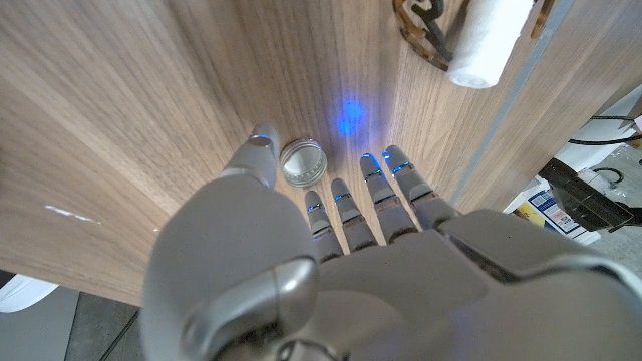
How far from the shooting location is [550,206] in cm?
78.4

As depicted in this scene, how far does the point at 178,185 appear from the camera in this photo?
158 mm

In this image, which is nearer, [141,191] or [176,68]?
[176,68]

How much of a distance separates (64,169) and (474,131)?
0.361m

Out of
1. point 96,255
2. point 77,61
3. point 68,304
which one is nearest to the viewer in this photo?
point 77,61

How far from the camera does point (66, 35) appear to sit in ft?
0.296

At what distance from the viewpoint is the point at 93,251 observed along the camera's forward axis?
0.554 ft

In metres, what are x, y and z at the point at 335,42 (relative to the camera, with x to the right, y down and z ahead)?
(0.008, -0.082, 0.133)

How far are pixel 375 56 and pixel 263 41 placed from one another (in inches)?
2.94

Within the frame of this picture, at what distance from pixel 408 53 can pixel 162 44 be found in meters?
0.149

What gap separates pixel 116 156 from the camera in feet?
0.424

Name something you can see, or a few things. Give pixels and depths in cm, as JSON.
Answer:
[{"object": "worktop", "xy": [131, 111], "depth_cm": 11.7}, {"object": "bottle cap", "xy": [302, 161], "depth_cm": 17.4}]

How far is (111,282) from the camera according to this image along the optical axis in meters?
0.201

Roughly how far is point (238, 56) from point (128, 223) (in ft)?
0.455

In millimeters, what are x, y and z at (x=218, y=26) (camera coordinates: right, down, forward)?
(-50, -73, 107)

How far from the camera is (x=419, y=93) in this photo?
18.9cm

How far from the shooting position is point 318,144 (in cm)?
18.3
